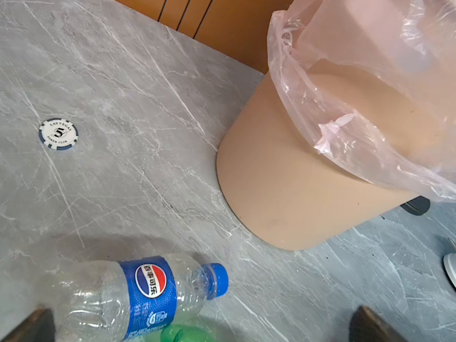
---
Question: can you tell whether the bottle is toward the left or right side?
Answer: left

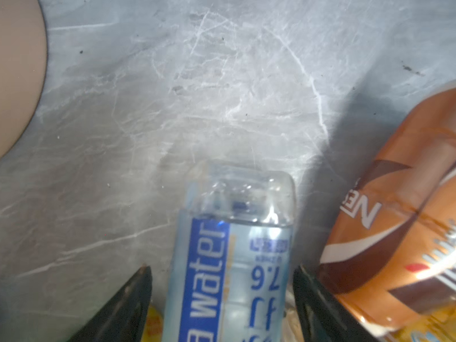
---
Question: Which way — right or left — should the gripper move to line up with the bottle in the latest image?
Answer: right

